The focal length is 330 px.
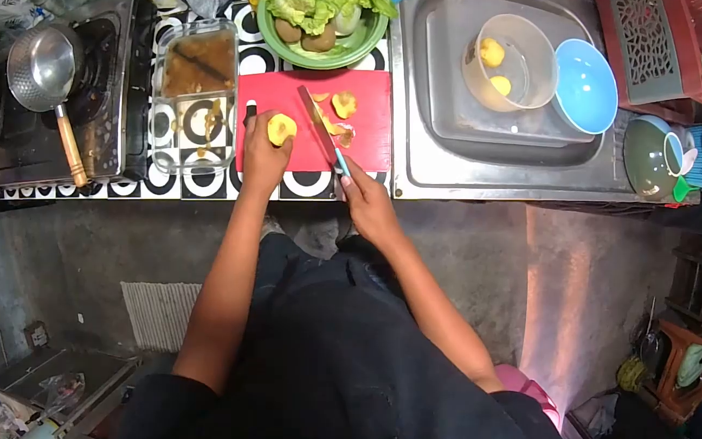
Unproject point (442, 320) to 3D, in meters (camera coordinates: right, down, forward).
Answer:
(0.124, 0.135, 0.423)

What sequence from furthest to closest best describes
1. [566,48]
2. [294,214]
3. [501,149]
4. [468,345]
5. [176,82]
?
[294,214], [501,149], [176,82], [566,48], [468,345]

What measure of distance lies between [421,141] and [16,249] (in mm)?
2602

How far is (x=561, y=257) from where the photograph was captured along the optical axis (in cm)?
148.3

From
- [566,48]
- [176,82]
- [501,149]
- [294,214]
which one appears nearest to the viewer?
[566,48]

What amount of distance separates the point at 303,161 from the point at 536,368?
1866 millimetres

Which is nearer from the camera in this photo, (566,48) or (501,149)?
(566,48)

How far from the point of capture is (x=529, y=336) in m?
1.575

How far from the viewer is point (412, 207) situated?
4.749ft

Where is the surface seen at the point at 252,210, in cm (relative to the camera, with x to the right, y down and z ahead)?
(-14.2, -1.2, 46.9)

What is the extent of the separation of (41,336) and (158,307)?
1.112 m

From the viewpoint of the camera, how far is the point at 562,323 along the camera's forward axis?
5.247 feet

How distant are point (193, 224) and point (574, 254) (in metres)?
1.933

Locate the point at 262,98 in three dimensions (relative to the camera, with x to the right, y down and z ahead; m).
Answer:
(-0.157, -0.220, 0.563)

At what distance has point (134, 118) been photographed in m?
0.546

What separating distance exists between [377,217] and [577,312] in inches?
71.89

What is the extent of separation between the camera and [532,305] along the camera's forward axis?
154.2cm

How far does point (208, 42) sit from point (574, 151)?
809 millimetres

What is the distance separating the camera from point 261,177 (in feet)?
1.576

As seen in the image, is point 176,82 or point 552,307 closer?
point 176,82

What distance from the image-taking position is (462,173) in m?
0.584

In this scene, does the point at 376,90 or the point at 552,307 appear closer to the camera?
the point at 376,90

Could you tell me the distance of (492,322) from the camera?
152.1 cm
